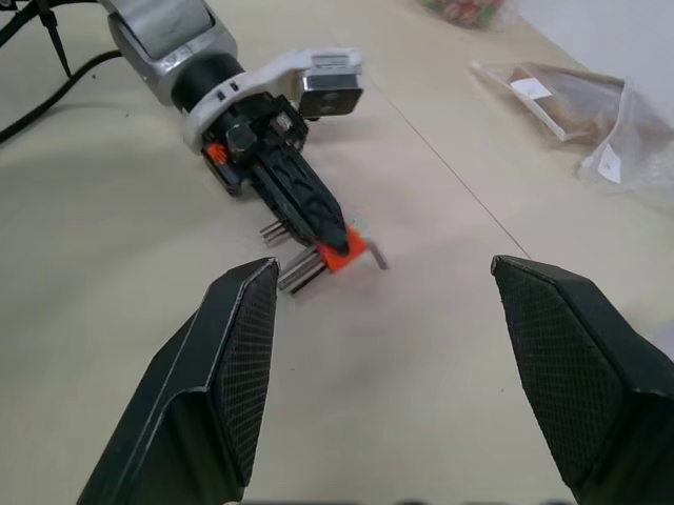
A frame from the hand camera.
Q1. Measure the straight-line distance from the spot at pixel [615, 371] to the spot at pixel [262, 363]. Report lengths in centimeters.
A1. approx. 5.8 cm

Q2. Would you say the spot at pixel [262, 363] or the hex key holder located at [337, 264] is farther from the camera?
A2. the hex key holder located at [337, 264]

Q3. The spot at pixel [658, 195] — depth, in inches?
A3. approx. 16.7 in

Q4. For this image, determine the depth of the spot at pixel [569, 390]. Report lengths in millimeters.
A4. approx. 69 mm

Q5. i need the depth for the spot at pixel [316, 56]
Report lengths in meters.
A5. approx. 0.258 m

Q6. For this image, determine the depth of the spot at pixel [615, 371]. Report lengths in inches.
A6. approx. 2.3 in

